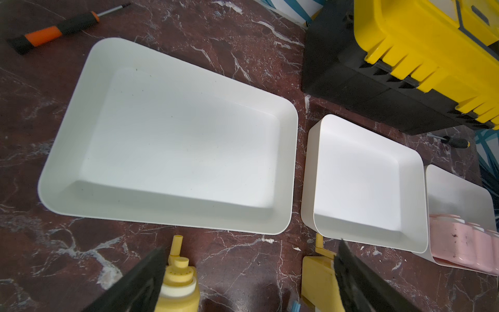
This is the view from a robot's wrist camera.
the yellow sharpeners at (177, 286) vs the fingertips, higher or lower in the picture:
Lower.
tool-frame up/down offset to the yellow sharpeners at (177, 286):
76 mm down.
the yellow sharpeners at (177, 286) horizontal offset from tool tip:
62 mm to the left.
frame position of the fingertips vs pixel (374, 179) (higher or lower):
Lower.
